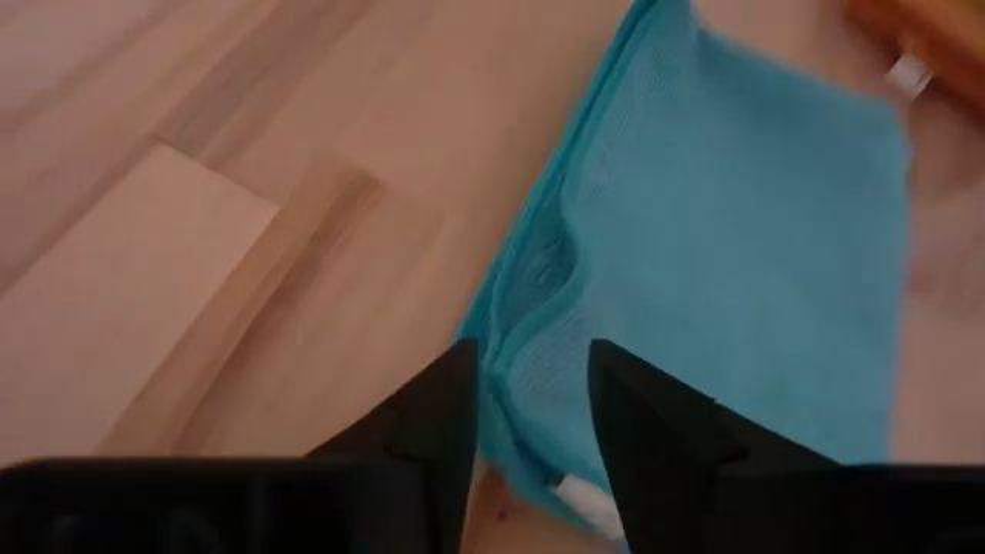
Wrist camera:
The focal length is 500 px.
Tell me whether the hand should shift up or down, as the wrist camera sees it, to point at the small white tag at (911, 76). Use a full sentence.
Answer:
From the wrist cam's viewpoint, getting the tool on the small white tag at (911, 76) means going up.
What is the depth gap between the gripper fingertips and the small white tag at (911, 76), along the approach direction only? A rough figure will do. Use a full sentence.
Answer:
In the pointing direction, the distance still to close between the jaws and the small white tag at (911, 76) is 8 inches.
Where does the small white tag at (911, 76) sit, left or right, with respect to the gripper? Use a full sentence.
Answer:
For alignment with the small white tag at (911, 76), the direction of travel is right.
